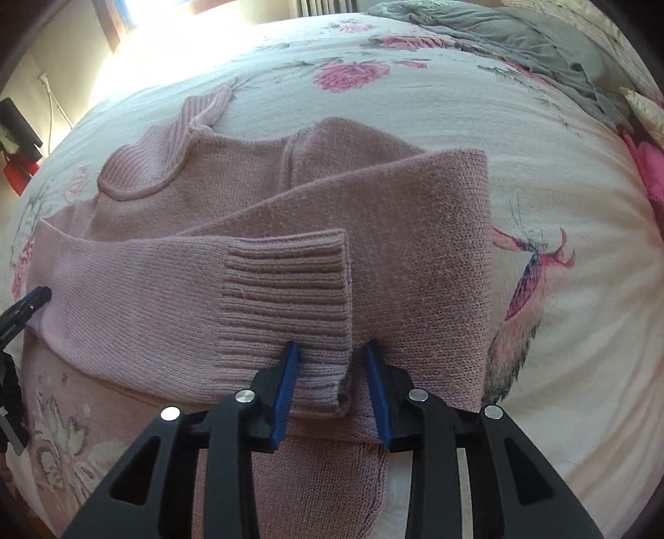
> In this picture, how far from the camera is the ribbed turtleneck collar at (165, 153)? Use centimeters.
I'd estimate 20.8 centimeters.
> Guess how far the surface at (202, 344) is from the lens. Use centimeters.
It's 12.4 centimeters away.
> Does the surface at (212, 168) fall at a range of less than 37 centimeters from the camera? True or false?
true
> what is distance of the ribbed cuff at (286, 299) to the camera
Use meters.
Estimated at 0.119 meters.
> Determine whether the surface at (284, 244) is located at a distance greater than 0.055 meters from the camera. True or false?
true
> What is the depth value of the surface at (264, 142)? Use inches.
Close to 6.5 inches.
